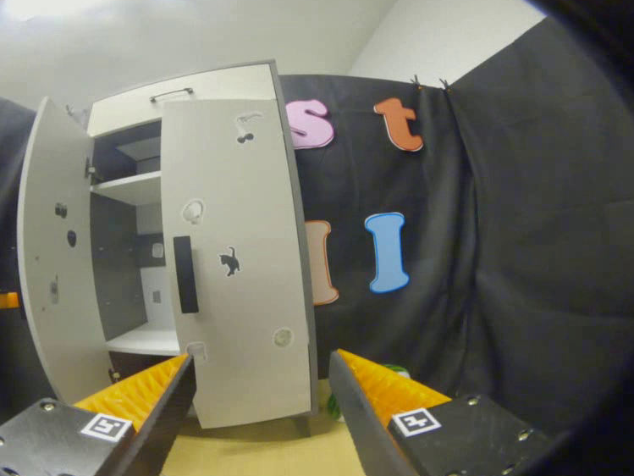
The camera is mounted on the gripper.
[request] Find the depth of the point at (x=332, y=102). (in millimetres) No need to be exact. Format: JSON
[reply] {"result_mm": 945}
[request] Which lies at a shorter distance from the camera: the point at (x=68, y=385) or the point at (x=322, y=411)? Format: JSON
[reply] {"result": "point at (x=68, y=385)"}
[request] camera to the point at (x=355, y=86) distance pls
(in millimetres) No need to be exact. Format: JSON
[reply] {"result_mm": 981}
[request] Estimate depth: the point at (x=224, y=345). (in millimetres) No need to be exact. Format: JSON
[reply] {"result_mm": 457}
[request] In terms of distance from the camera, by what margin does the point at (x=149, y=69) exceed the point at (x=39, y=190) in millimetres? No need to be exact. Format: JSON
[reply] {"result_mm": 1300}
